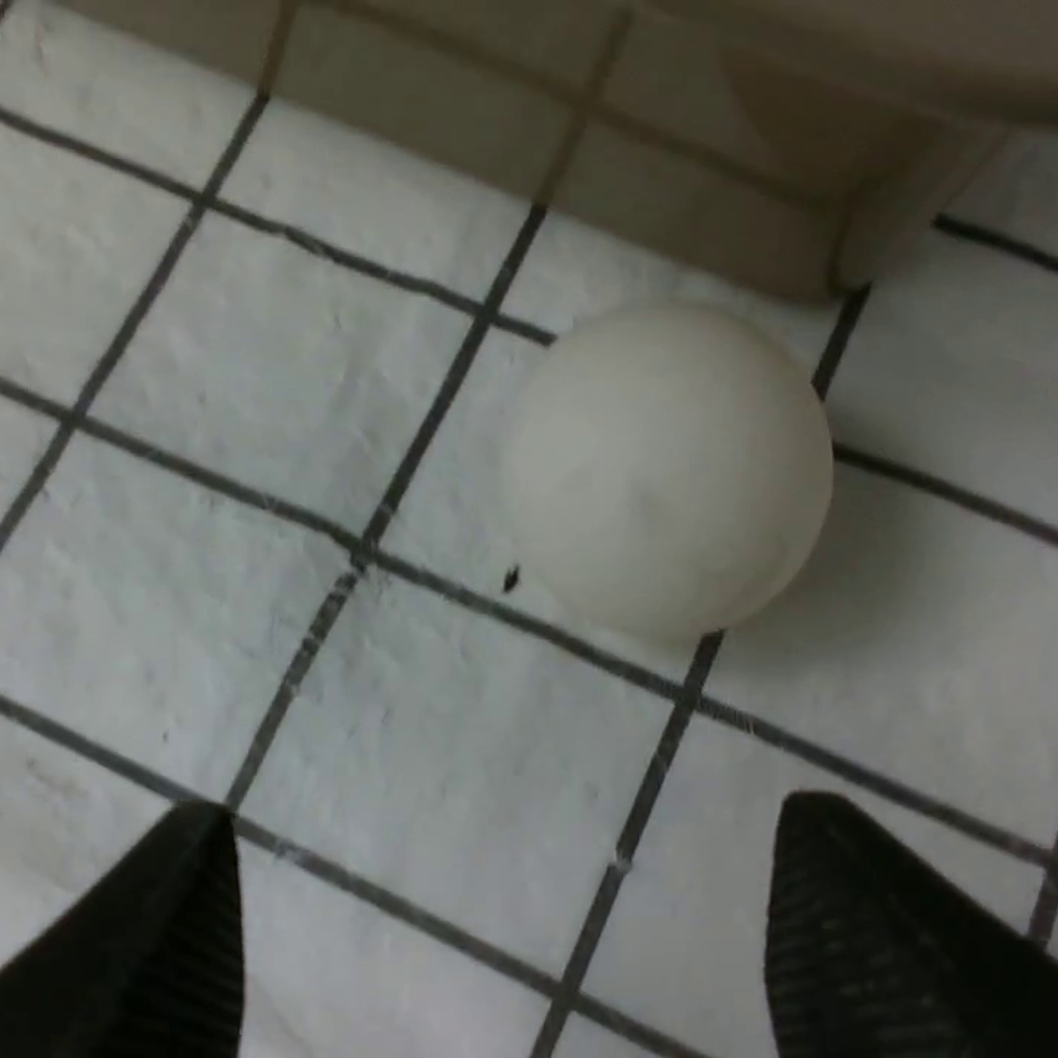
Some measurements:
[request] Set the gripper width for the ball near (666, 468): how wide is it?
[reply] 38 mm.
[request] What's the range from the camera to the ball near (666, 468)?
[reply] 147 mm.
